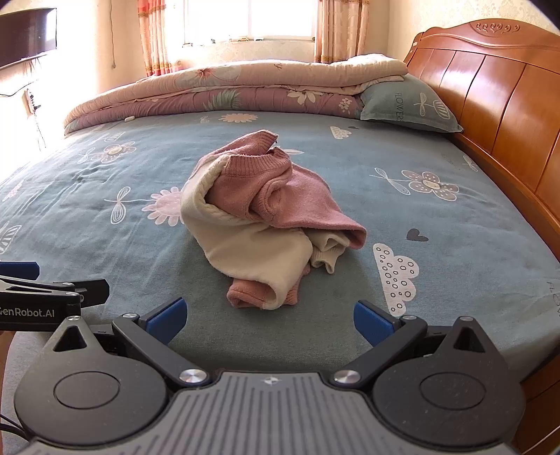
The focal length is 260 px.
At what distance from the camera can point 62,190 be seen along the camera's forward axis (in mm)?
539

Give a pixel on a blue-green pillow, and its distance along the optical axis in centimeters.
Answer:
(406,102), 80.5 centimeters

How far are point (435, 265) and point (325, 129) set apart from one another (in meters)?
0.64

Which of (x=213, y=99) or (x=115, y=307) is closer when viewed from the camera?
(x=115, y=307)

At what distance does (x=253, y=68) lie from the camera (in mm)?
932

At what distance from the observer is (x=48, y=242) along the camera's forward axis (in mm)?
387

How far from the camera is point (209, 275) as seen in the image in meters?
0.34

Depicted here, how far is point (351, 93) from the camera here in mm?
959

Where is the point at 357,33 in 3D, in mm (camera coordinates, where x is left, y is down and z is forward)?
(-806, -1935, 1771)

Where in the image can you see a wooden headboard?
[497,91]

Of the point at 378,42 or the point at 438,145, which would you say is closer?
the point at 438,145

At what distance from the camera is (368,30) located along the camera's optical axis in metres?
1.78

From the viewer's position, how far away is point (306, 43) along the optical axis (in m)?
2.00

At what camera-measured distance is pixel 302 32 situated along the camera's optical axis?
1978mm

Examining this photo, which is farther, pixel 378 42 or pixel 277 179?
pixel 378 42

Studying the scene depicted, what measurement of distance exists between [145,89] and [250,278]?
1217mm

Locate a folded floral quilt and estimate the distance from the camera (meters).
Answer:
(238, 88), 0.991 meters

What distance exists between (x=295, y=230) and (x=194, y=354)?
0.632 ft

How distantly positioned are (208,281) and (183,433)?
0.31 metres

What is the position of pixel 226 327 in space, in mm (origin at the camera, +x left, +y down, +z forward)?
(51, 100, 288)

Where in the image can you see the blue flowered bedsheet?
(455, 224)
